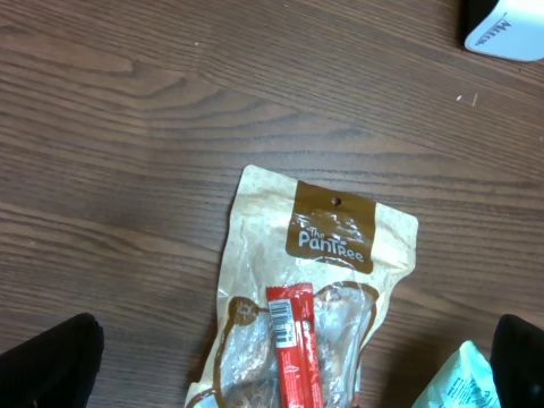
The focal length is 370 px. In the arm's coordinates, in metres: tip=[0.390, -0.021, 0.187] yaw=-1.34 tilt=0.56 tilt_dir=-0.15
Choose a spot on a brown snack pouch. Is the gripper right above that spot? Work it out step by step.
Brown snack pouch: pixel (315, 236)
Spot straight below the gripper: (235, 266)
Offset right in the image ≈ 0.058 m
Offset up in the image ≈ 0.022 m
Image right, in the arm's axes = (cos(yaw), sin(yaw)) = (cos(-1.34), sin(-1.34)) = (0.229, -0.973)
Image up, in the arm's axes = (-sin(yaw), cos(yaw)) = (0.973, 0.229)
Move = offset right × image right + offset up × image up = 0.058 × (0.229, -0.973) + 0.022 × (0.973, 0.229) = (0.035, -0.051) m
New position = tip + move = (0.390, -0.021) + (0.035, -0.051) = (0.425, -0.072) m
Distance to move = √(0.035² + (-0.051)²) = 0.062 m
Lined up (within 0.02 m)? 0.062 ≥ 0.02, so no
